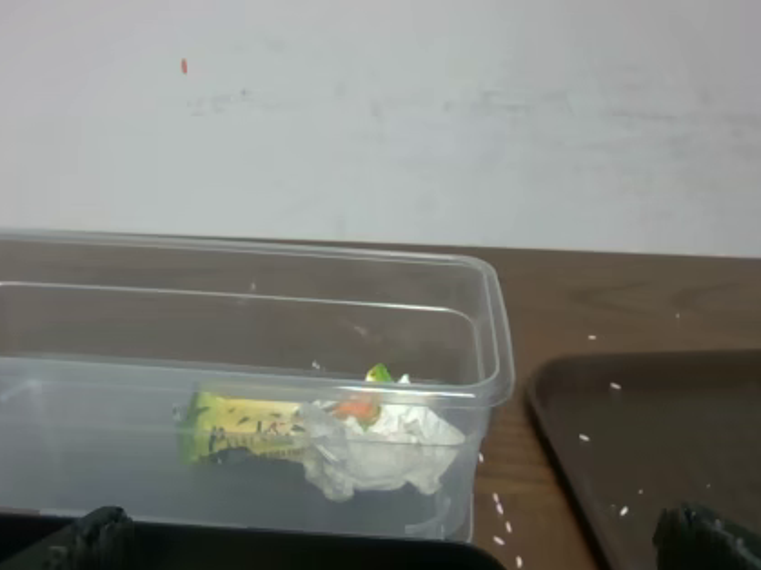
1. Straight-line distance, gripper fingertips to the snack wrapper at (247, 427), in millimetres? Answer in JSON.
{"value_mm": 167}
